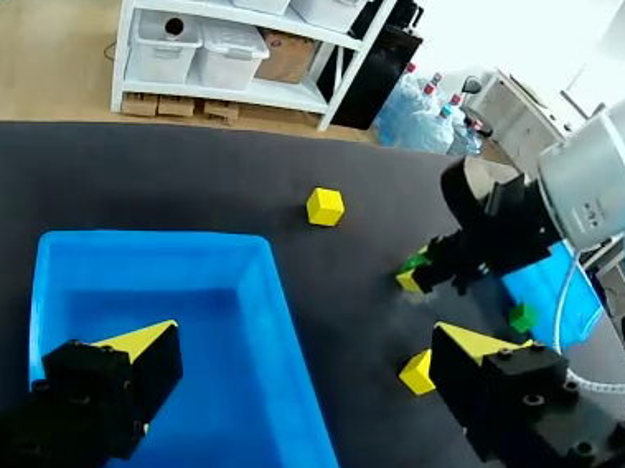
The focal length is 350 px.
Pixel (497,154) is at a depth of 286.3 cm.
Pixel (307,33) lies at roughly 133.4 cm from the camera.
The depth of pixel (343,304) is 34.3 cm.
Of the two, pixel (343,271) and pixel (132,2), the farther is pixel (132,2).
The depth of pixel (164,224) is 31.0 cm.
